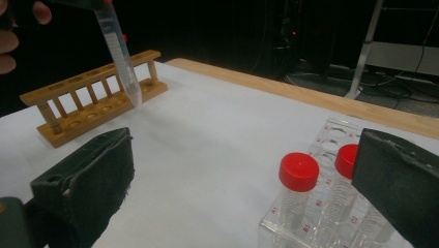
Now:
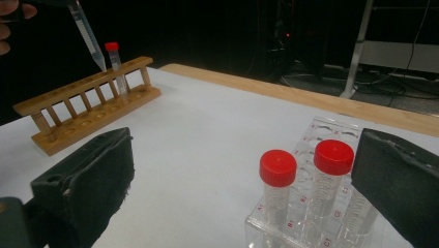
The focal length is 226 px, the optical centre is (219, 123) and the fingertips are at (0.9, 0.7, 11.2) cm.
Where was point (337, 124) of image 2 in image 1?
[350, 126]
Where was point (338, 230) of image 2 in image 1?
[354, 237]
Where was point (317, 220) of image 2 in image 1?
[333, 226]
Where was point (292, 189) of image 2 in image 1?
[306, 192]
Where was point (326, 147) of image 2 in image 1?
[349, 151]
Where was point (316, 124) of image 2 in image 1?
[329, 126]
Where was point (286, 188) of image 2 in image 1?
[306, 193]
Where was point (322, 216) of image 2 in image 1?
[338, 222]
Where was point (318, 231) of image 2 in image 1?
[333, 237]
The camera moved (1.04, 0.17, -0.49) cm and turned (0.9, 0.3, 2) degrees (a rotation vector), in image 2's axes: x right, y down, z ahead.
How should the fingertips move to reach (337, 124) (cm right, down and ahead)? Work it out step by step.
In image 1: (350, 126)
Lens distortion: small
With the camera's turn undone = (350, 126) rotated by (-0.9, -0.3, -2) degrees = (349, 125)
Disparity in x = 349 − 337 = 12 px
Pixels from centre = 349 − 219 = 130 px
Depth = (focal length × move right − pixels from centre × move ahead) / disparity = (226 × 1.04 − 130 × (-0.49)) / 12 = (235.04 − (-63.7)) / 12 = 298.74 / 12 = 24.9 cm
Right of the camera = (x − centre x) × depth / focal length = (337 − 219) × 24.9 / 226 = 13.0 cm
Down from the camera = (y − centre y) × depth / focal length = (124 − 123) × 24.9 / 226 = 0.1 cm
From the fingertips = (right, down, depth) − fingertips = (13.0, 0.1, 24.9) − (0.9, 0.7, 11.2) = (12.1, -0.6, 13.7) cm
If I closed now, would that point be between the fingertips? no
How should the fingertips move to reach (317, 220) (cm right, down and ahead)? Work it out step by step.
In image 1: (333, 226)
Lens distortion: small
With the camera's turn undone = (333, 226) rotated by (-0.9, -0.3, -2) degrees = (336, 226)
Disparity in x = 336 − 317 = 19 px
Pixels from centre = 336 − 219 = 117 px
Depth = (focal length × move right − pixels from centre × move ahead) / disparity = (226 × 1.04 − 117 × (-0.49)) / 19 = (235.04 − (-57.33)) / 19 = 292.37 / 19 = 15.4 cm
Right of the camera ≈ 6.8 cm
Down from the camera ≈ 6.7 cm
From the fingertips = (right, down, depth) − fingertips = (6.8, 6.7, 15.4) − (0.9, 0.7, 11.2) = (5.9, 6.0, 4.2) cm
If I closed now, would that point be between the fingertips? no
